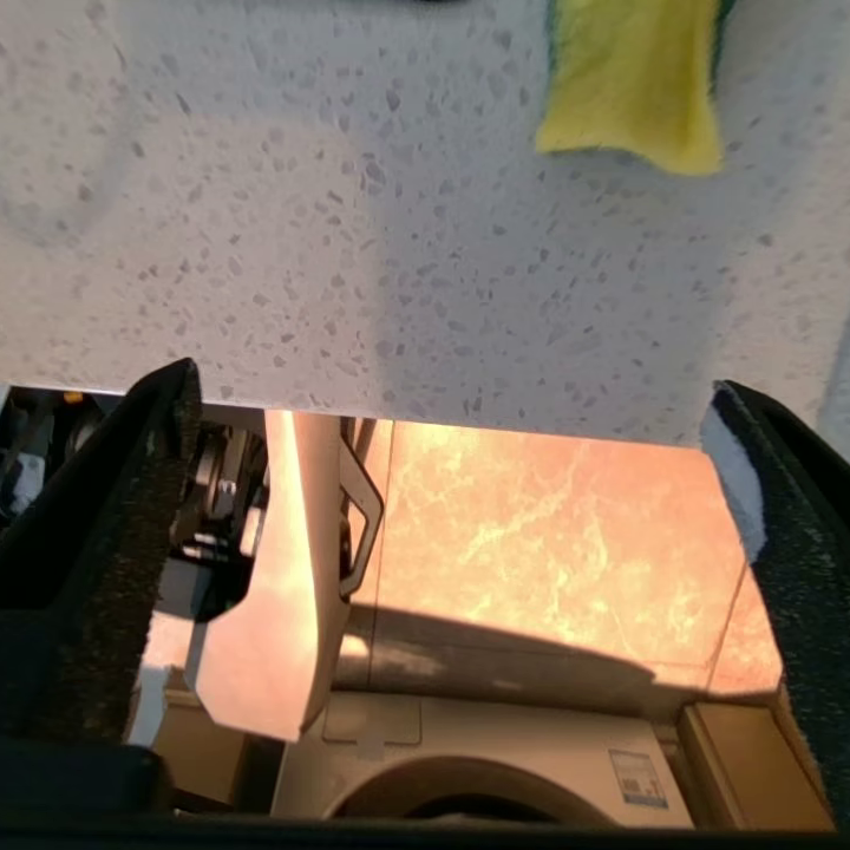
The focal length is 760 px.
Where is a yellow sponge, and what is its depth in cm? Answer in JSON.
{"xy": [634, 45], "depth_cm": 16.1}
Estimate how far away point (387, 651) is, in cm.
136.5
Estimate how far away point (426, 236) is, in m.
0.20
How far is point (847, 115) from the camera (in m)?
0.18
